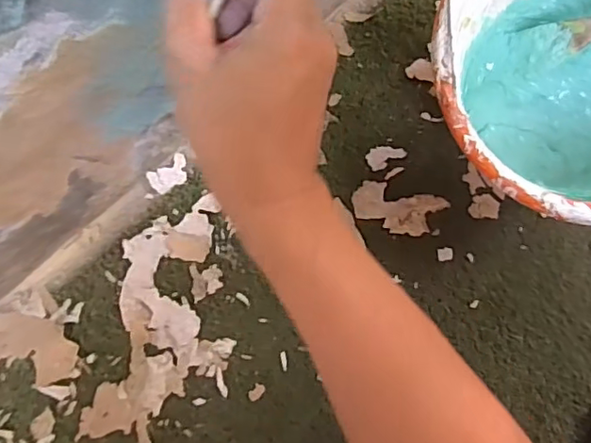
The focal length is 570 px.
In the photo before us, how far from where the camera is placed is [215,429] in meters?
0.583

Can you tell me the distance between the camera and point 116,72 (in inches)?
16.03

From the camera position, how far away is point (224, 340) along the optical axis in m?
0.579

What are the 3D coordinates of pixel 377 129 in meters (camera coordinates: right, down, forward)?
(0.083, -0.092, 0.550)

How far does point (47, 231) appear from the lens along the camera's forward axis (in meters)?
0.557

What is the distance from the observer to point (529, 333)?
0.531m

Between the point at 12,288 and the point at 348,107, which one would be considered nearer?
the point at 348,107

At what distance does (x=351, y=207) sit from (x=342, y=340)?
0.271 m

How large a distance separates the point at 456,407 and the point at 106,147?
35.4 cm

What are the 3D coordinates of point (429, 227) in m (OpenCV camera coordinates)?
(0.132, 0.005, 0.538)

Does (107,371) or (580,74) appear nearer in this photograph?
(580,74)

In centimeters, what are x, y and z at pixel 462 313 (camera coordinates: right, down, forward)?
(16.4, 8.9, 53.7)

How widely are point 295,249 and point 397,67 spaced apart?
1.076ft

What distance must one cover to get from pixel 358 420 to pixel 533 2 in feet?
1.324

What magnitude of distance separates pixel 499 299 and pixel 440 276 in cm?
6.2

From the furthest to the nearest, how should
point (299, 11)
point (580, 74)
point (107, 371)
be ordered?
point (107, 371) > point (580, 74) > point (299, 11)

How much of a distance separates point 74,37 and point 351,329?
23.5 centimetres

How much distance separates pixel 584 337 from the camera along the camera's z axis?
518mm

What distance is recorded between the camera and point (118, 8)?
35.4 centimetres

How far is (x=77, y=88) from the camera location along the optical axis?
1.305 feet

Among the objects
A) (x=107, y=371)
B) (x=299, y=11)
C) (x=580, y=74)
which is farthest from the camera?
(x=107, y=371)

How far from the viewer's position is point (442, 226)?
1.758 ft
